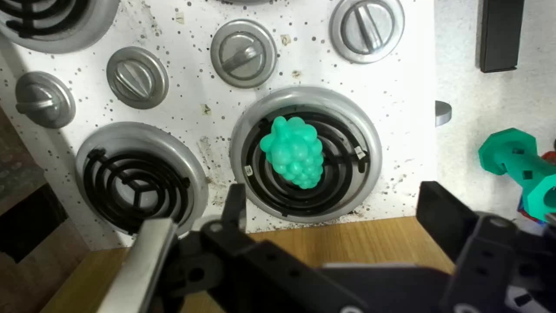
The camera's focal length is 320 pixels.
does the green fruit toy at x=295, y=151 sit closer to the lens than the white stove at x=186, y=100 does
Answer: Yep.
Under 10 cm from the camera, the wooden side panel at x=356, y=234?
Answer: Nope.
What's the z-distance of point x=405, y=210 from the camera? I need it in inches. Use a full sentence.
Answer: Point x=405, y=210 sits 12.0 in from the camera.
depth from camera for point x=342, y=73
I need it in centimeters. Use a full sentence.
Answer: Point x=342, y=73 is at a depth of 25.5 cm.
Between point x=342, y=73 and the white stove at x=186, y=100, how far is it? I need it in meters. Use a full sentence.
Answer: Measured point to point, the white stove at x=186, y=100 and point x=342, y=73 are 0.135 m apart.
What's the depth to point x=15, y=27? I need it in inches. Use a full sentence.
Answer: From the lens, point x=15, y=27 is about 10.0 in away.
